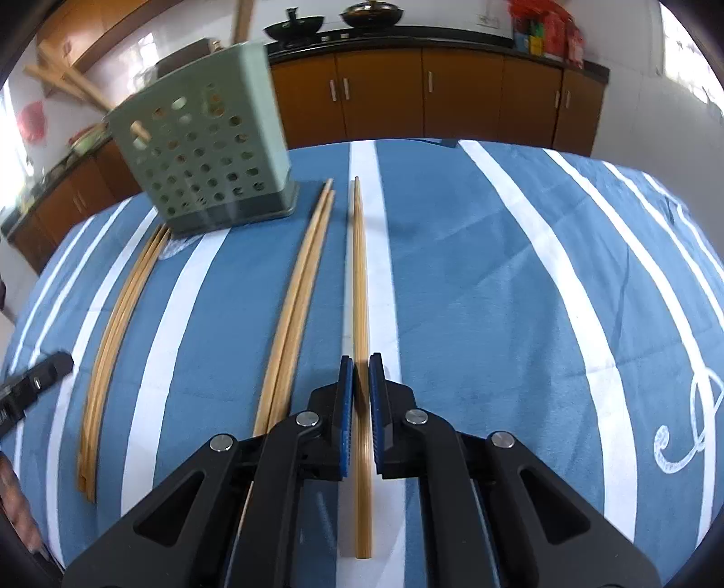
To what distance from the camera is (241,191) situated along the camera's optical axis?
195mm

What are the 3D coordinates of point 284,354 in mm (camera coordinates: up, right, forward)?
(-30, -39, 134)

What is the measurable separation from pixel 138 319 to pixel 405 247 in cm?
20.6

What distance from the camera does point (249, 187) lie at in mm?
192

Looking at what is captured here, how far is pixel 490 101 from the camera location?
1019 mm

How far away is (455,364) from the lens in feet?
0.41

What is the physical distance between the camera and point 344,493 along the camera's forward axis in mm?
94

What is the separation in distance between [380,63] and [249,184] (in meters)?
1.16

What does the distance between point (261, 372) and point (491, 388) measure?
0.11 metres

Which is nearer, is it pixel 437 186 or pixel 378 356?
pixel 378 356

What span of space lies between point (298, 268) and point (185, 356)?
0.295 feet

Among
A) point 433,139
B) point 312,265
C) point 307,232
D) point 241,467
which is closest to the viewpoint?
point 241,467

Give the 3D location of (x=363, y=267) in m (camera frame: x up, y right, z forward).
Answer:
(0.016, 0.001, 0.170)

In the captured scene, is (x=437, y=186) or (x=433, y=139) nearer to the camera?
(x=437, y=186)

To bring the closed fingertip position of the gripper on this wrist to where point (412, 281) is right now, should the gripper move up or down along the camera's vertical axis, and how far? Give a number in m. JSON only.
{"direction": "up", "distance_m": 0.044}

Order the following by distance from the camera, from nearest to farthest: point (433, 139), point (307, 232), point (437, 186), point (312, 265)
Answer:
point (312, 265) → point (307, 232) → point (437, 186) → point (433, 139)

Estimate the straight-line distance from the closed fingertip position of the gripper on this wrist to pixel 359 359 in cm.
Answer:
0.6

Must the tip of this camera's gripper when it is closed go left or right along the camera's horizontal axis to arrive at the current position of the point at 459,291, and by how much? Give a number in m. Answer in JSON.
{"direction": "right", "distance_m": 0.054}

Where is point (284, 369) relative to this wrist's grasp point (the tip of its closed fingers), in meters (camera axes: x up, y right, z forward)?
(0.000, -0.039, 0.000)

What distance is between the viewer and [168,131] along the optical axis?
13.8 centimetres

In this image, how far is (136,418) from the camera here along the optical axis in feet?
0.38

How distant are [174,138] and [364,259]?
0.548ft

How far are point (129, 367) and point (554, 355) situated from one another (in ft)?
0.86

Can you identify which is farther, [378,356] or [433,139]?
[433,139]

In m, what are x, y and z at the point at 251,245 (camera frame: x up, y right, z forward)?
(0.036, -0.083, 0.196)

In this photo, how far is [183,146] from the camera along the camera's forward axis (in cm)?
15.3

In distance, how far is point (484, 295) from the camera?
149 mm
